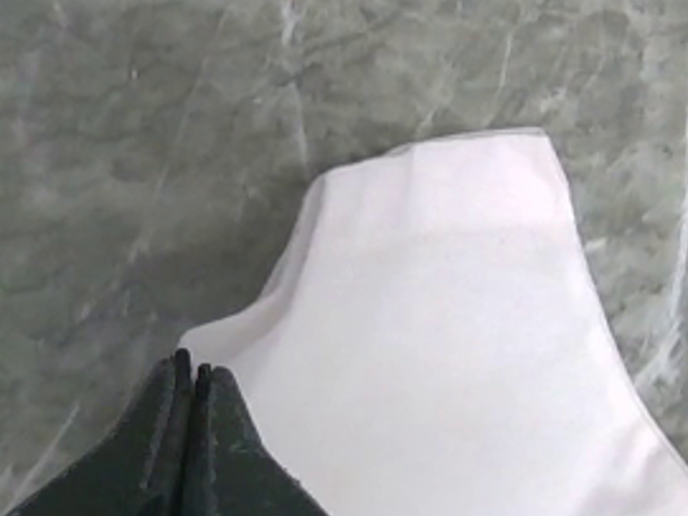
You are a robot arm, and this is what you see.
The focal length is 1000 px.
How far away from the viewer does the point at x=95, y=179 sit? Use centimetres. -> About 22.9 centimetres from the camera.
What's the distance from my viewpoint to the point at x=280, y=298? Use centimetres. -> Maybe 25.2 centimetres.
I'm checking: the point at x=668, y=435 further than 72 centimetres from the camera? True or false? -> False.
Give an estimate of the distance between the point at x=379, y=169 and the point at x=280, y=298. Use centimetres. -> roughly 4.2 centimetres
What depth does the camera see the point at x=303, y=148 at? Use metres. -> Maybe 0.250 metres.
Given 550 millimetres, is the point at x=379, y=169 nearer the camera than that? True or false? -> True.
